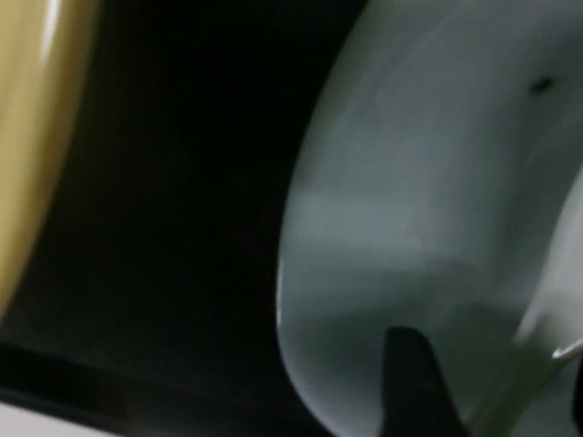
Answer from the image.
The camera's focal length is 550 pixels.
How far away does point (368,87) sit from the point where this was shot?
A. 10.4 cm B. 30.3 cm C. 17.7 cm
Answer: A. 10.4 cm
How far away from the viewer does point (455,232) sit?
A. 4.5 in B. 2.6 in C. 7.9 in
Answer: A. 4.5 in
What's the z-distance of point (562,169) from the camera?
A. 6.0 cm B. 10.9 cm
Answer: B. 10.9 cm
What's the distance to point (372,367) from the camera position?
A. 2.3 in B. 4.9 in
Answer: B. 4.9 in
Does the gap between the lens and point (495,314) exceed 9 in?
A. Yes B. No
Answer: B. No
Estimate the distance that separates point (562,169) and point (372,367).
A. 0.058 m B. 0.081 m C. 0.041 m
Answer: A. 0.058 m
